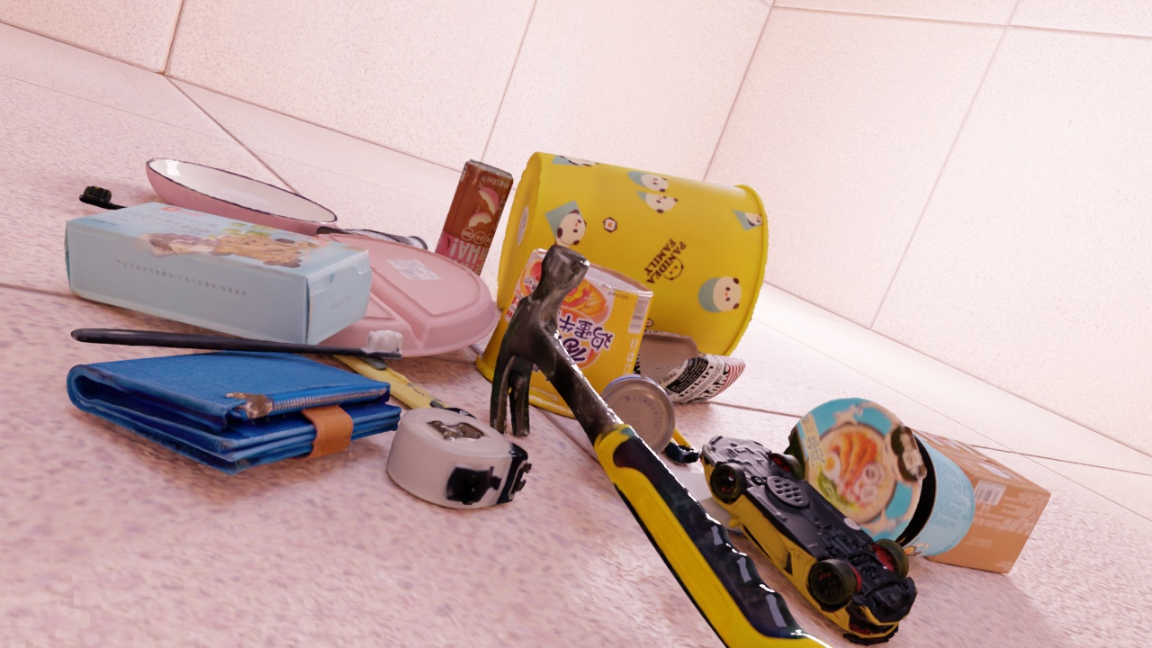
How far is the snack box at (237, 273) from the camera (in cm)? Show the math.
Edge pixels: (64, 240), (367, 306)
Physical size ≈ 19.8 cm
Size in the image = sqrt((367 - 64)^2 + (306 - 240)^2) = 310 px
Focal length ≈ 830 px
Depth = focal length * physical size / size in the image = 830 * 19.8 / 310 = 53.0 cm
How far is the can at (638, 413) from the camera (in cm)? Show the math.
Edge pixels: (610, 382), (670, 441)
Physical size ≈ 6.0 cm
Size in the image = sqrt((670 - 610)^2 + (441 - 382)^2) = 84 px
Depth = focal length * physical size / size in the image = 830 * 6.0 / 84 = 59.3 cm
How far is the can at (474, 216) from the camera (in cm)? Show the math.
Edge pixels: (490, 165), (456, 262)
Physical size ≈ 11.5 cm
Size in the image = sqrt((490 - 456)^2 + (262 - 165)^2) = 103 px
Depth = focal length * physical size / size in the image = 830 * 11.5 / 103 = 92.7 cm
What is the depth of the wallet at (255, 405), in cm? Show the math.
Edge pixels: (77, 407), (400, 409)
Physical size ≈ 16.5 cm
Size in the image = sqrt((400 - 77)^2 + (409 - 407)^2) = 323 px
Depth = focal length * physical size / size in the image = 830 * 16.5 / 323 = 42.4 cm
